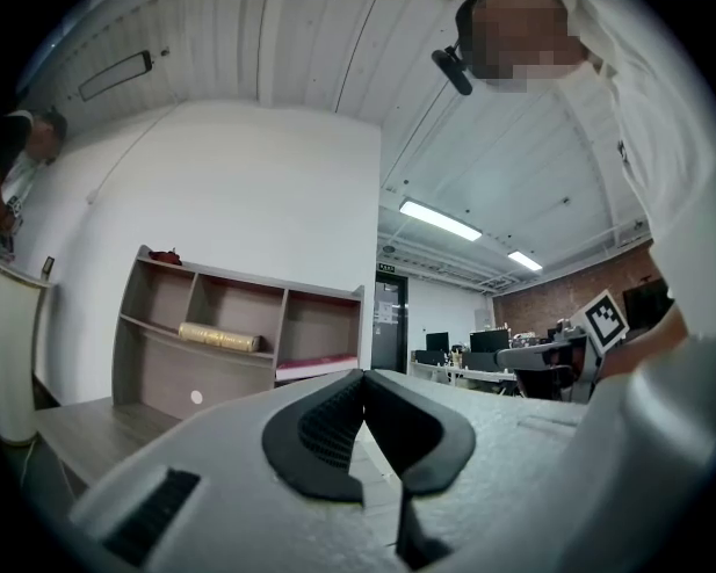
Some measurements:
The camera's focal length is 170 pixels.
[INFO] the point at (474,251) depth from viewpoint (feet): 10.0
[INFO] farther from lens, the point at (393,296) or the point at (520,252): point at (393,296)
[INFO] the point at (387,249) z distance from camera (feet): 8.8
